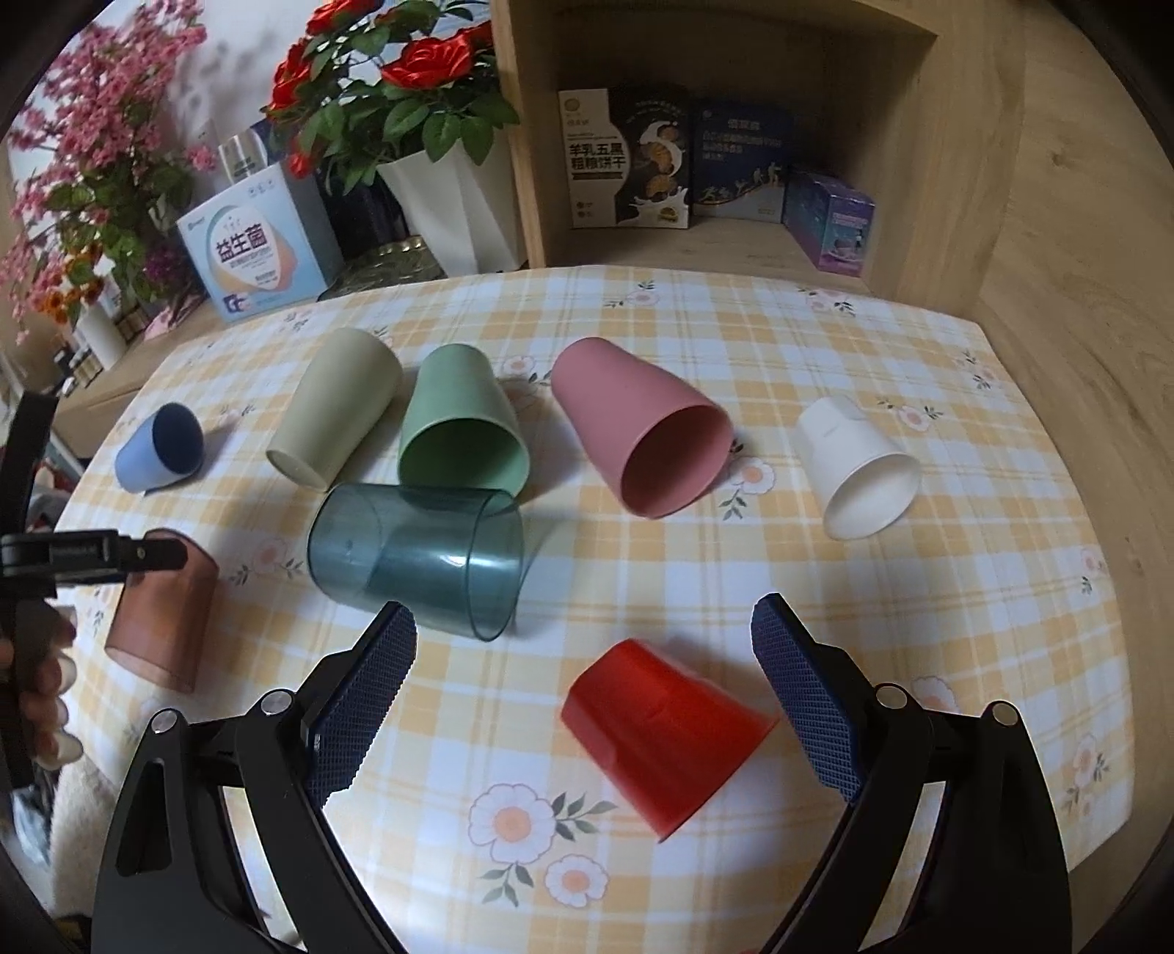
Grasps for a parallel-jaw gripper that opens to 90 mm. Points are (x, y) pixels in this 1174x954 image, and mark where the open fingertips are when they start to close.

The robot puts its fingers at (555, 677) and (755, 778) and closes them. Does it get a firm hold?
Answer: Yes

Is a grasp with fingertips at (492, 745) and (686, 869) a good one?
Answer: No

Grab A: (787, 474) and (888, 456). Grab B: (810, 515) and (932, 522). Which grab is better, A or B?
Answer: A

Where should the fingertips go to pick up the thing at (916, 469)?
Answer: [[806, 485], [925, 499]]

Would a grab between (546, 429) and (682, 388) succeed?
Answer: Yes

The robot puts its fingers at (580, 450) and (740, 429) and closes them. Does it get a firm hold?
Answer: Yes

